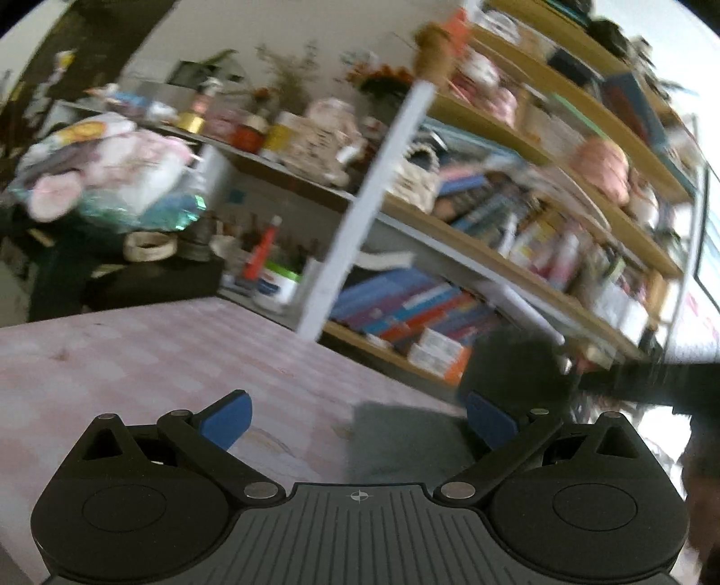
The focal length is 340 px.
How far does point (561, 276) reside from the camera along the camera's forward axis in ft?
2.307

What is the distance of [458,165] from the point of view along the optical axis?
683 millimetres

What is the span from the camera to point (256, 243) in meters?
0.798

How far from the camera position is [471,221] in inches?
28.58

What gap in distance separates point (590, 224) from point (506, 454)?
34.43 inches

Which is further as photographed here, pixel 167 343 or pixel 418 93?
pixel 418 93

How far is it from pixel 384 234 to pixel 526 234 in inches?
14.78

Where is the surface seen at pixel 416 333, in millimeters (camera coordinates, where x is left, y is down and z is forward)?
(-122, 49, 732)

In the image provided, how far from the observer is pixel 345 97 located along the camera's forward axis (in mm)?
801

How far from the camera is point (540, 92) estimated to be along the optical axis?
701 millimetres

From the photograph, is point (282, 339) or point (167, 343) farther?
point (282, 339)

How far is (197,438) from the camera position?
7.5 cm

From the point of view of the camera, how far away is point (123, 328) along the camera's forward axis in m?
0.281

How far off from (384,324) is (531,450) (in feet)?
2.166

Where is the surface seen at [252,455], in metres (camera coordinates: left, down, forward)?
(0.079, 0.104, 0.218)

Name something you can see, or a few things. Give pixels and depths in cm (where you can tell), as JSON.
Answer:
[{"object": "white post", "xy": [360, 212], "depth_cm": 62.8}, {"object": "grey garment", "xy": [396, 441]}, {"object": "table", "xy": [158, 360], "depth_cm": 26.9}]

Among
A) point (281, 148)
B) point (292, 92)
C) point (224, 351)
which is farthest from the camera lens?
point (292, 92)

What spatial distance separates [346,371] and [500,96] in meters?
0.695
